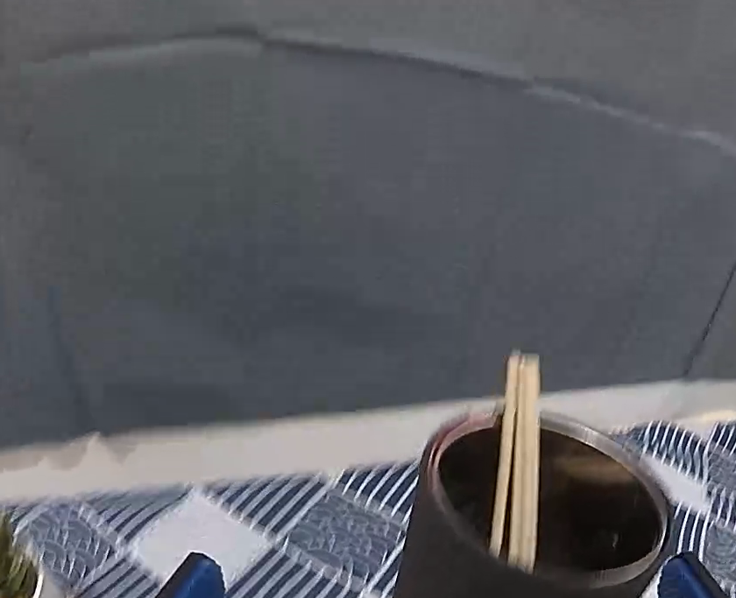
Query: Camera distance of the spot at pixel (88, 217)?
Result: 34.5 cm.
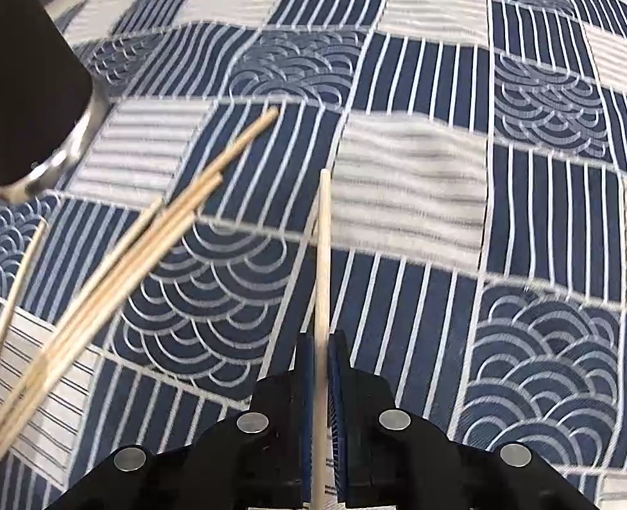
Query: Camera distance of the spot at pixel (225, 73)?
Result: 21.4 cm.
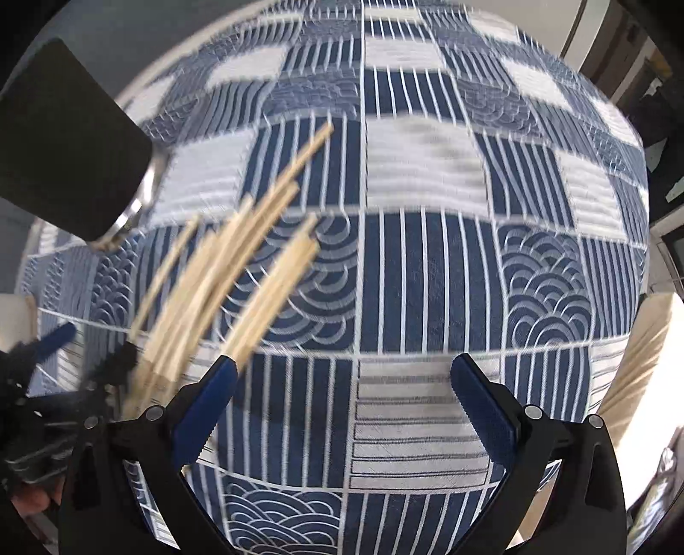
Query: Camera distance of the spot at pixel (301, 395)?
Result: 11.8 cm.
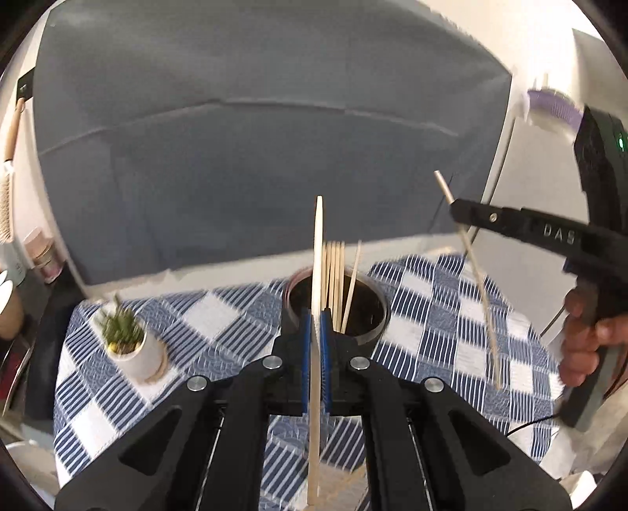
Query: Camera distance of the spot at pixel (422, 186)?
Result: 54.4 cm.
